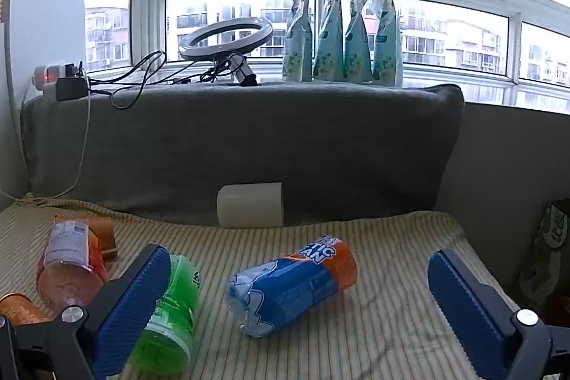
**Question:** length the white roll please
Reply in plain English.
**Answer:** The overall length of the white roll works out to 99 mm.

**Question:** Can the hand, opened 30 mm, get around the white roll?
**Answer:** no

**Question:** How much distance lies between the white roll at (243, 204) and the grey cushion at (350, 152), point to point? Reply in plain English.
**Answer:** The white roll at (243, 204) and the grey cushion at (350, 152) sit about 182 mm from each other.

